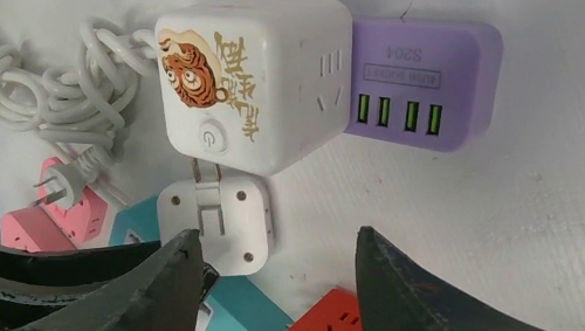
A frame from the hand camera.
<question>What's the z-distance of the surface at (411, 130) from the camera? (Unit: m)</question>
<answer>0.205 meters</answer>
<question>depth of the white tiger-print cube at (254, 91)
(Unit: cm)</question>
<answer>16.6 centimeters</answer>
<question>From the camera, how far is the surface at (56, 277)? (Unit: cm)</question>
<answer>26.6 centimeters</answer>
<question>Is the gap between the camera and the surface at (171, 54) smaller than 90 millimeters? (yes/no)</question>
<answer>No</answer>
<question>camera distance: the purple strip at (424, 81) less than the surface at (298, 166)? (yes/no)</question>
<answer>Yes</answer>
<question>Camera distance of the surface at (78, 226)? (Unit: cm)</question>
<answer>40.0 centimeters</answer>
